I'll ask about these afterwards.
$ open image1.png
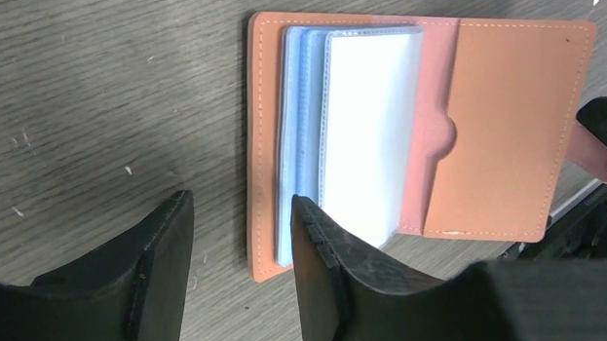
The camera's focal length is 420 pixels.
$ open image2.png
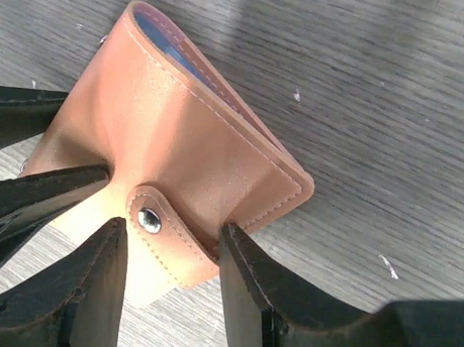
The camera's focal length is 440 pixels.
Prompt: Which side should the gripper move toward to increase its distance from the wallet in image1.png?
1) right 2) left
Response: 2

